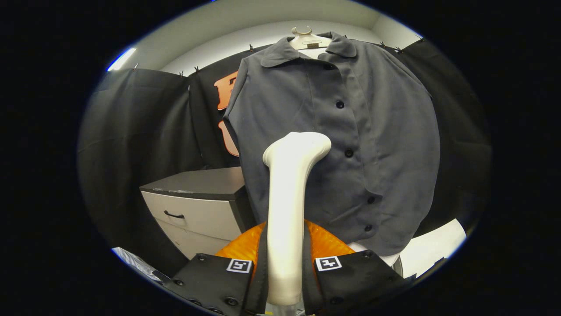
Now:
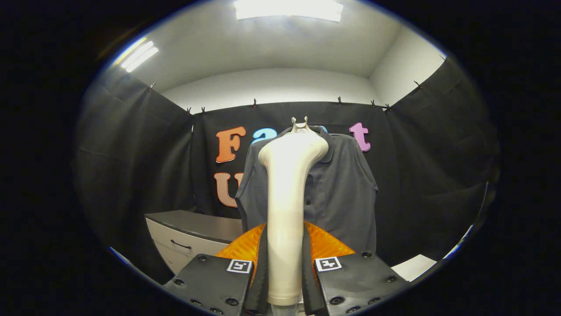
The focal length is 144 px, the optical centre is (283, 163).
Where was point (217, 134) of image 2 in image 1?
[215, 83]
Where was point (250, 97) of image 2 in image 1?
[246, 45]
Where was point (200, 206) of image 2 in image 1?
[210, 164]
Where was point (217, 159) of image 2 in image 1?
[219, 107]
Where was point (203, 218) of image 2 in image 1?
[203, 172]
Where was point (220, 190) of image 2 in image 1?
[227, 140]
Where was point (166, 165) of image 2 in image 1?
[164, 129]
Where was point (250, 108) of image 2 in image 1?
[246, 53]
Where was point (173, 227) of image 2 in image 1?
[163, 189]
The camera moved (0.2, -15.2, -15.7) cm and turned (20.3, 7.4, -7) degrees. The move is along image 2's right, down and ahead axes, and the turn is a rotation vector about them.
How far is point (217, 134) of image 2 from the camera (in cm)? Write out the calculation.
Same point in image 1: (215, 83)
Lens distortion: too large to triangulate
Estimated depth ≈ 118.9 cm
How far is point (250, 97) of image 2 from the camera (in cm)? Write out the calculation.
Same point in image 1: (246, 45)
Lens distortion: too large to triangulate
Estimated depth ≈ 156.7 cm
